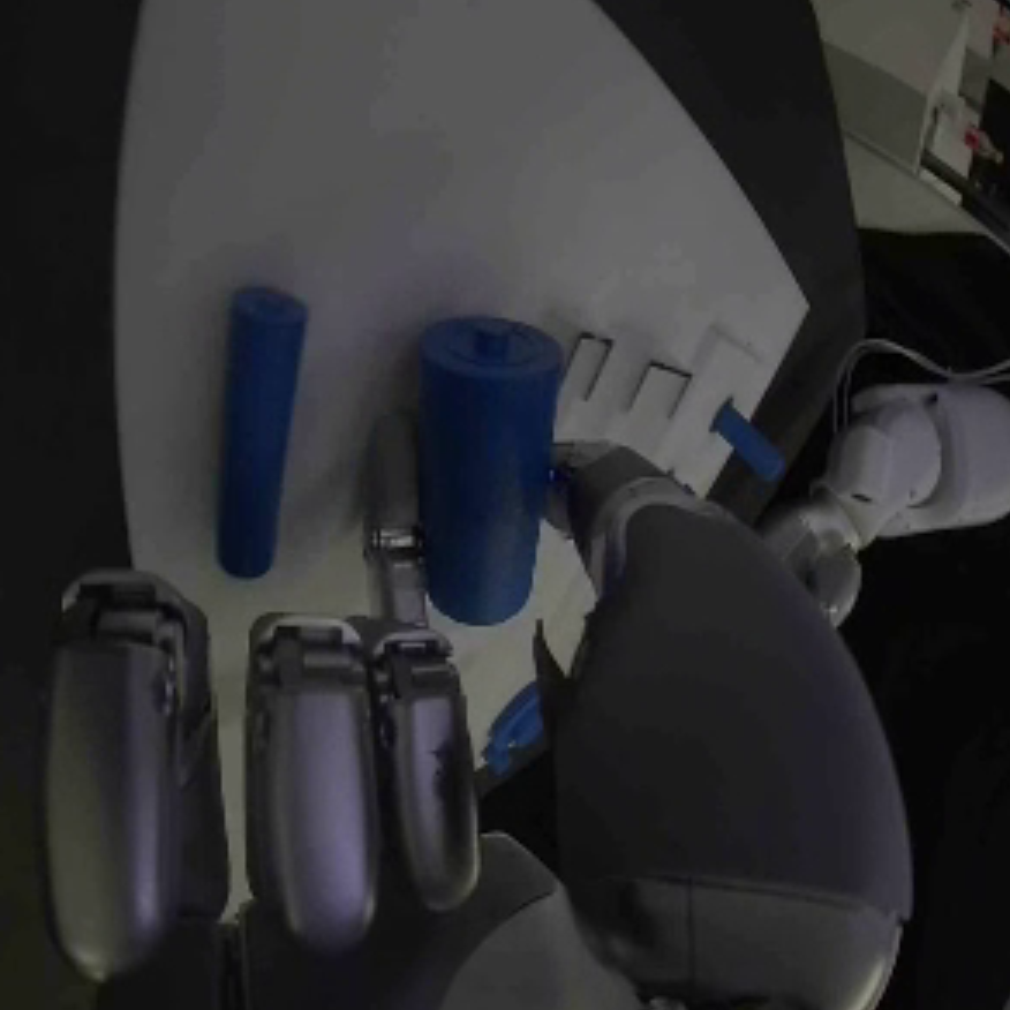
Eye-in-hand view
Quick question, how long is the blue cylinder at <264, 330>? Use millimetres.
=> 50 mm
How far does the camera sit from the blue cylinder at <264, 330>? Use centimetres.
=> 7.1 cm
